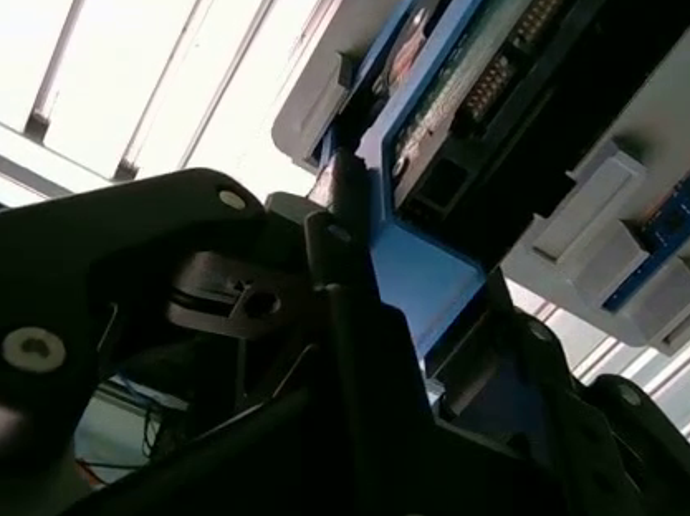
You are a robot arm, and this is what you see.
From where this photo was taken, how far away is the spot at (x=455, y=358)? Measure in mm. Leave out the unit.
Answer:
131
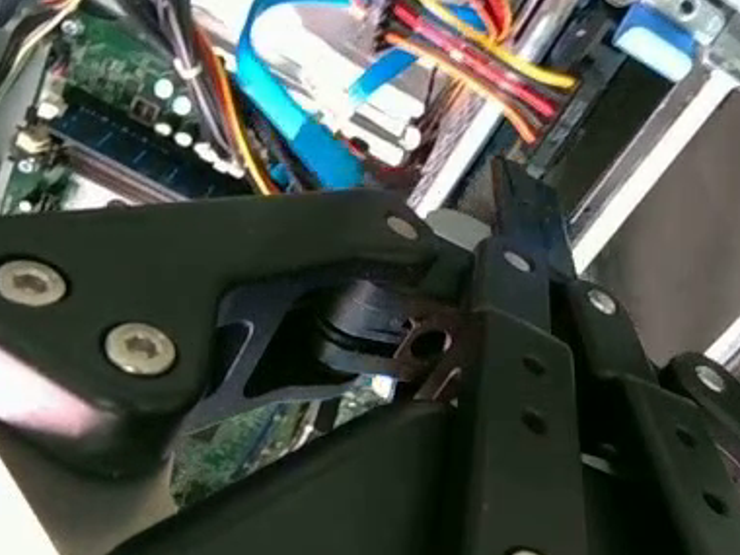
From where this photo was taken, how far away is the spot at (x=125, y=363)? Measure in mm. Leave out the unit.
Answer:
75
